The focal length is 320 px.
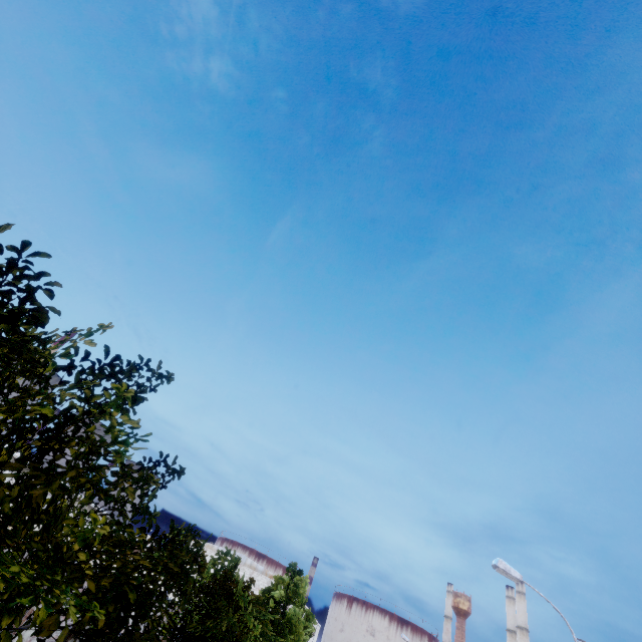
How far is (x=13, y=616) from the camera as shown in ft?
8.77

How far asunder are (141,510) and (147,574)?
10.4 ft

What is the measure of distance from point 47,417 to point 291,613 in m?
28.2

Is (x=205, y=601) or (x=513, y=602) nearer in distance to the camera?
(x=205, y=601)

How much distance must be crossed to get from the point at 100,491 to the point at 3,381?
128 cm

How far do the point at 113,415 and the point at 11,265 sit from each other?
80.2 inches

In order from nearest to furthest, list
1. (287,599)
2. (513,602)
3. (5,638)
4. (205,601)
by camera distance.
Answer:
(5,638), (205,601), (287,599), (513,602)

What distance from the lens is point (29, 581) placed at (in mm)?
2391

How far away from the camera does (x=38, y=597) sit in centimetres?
284

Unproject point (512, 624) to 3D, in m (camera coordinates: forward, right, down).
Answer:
(73.69, 43.87, 69.66)

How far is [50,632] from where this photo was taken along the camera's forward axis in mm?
3055

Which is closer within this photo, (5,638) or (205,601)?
(5,638)

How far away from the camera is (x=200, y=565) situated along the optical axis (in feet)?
39.4

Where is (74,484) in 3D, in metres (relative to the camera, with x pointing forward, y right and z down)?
(3.64, -2.79, 1.85)

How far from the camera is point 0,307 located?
3119mm

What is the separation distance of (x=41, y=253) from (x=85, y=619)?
403cm

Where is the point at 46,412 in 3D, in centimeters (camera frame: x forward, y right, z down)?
(356, -304, 102)

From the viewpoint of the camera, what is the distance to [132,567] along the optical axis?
10.8 ft

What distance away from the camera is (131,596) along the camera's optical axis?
3660 mm

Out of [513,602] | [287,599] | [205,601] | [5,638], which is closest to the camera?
[5,638]

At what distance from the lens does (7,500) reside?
363 cm

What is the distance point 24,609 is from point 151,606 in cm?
870
